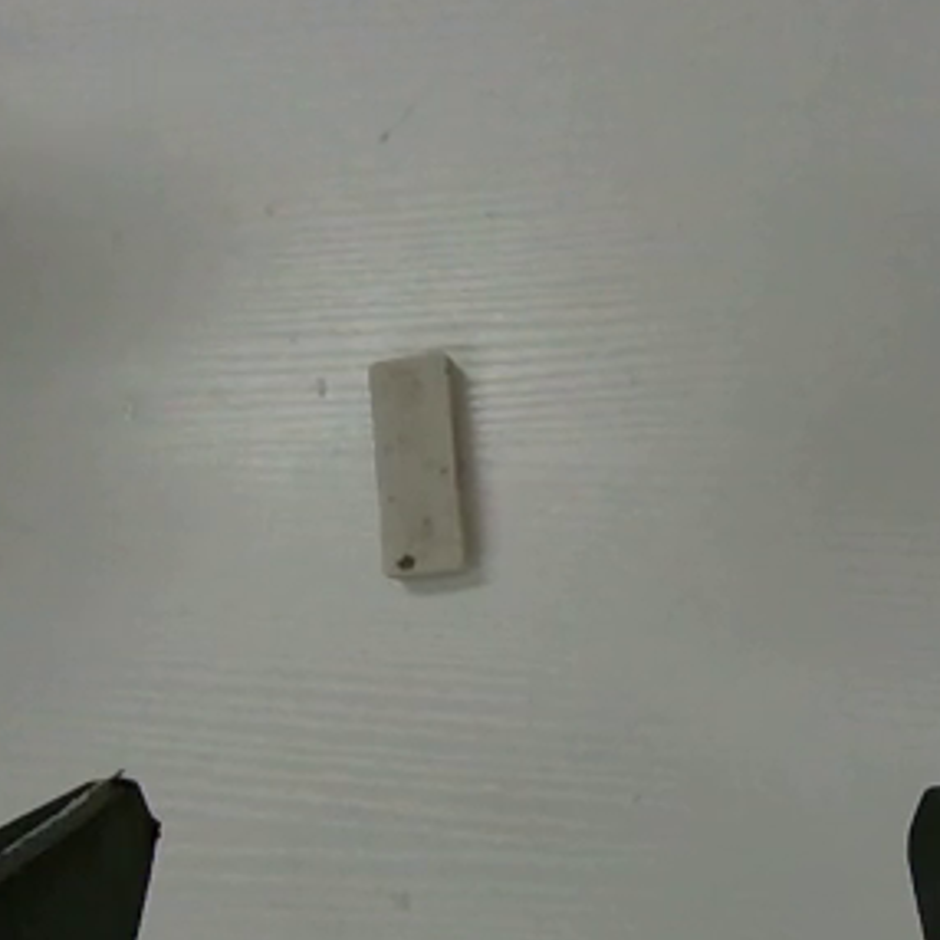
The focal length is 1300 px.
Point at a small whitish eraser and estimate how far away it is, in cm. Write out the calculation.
Position in the image: (412, 389)
Edge pixels: (413, 360), (426, 577)
Span in pixels = sqrt((426 - 413)^2 + (577 - 360)^2) = 217 px
Real span ≈ 5.4 cm
Distance = focal length * real span / span in pixels = 1300 * 5.4 / 217 = 32.4 cm
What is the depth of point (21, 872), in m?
0.12
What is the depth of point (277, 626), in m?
0.33
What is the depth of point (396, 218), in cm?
33.1
